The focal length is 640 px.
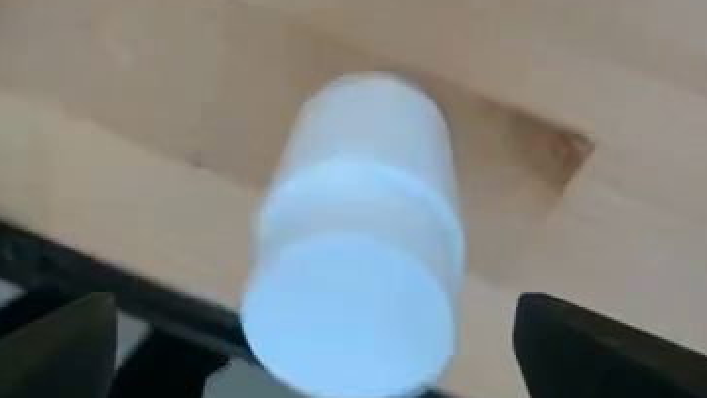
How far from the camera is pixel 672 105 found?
16.0 cm

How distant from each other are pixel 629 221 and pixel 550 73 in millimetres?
47

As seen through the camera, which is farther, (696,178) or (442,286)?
(696,178)

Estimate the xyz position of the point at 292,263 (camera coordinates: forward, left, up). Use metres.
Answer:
(0.106, 0.011, -0.011)

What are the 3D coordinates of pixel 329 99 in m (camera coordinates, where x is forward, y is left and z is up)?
(0.152, 0.006, 0.024)

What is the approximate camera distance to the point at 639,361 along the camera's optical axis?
83mm

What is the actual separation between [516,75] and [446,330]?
7.4 centimetres

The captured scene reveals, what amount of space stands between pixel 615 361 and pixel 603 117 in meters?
0.090

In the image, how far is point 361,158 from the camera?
116 mm

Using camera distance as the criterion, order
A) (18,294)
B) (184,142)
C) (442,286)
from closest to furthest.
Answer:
(442,286) < (184,142) < (18,294)

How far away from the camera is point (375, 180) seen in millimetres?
113

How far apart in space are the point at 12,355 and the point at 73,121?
11.6cm

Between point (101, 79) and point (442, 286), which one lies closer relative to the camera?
point (442, 286)

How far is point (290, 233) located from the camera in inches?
4.30

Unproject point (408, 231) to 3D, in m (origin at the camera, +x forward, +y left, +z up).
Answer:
(0.109, -0.009, -0.005)

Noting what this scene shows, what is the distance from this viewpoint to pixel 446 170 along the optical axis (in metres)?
0.134

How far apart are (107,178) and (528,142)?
0.117m

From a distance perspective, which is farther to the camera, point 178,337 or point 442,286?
point 178,337

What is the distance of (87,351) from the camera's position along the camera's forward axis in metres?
0.086

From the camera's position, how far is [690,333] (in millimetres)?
193

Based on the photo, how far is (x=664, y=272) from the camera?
183 mm

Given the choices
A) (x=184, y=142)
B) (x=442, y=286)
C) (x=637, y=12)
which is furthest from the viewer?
(x=184, y=142)

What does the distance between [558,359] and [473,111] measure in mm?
80
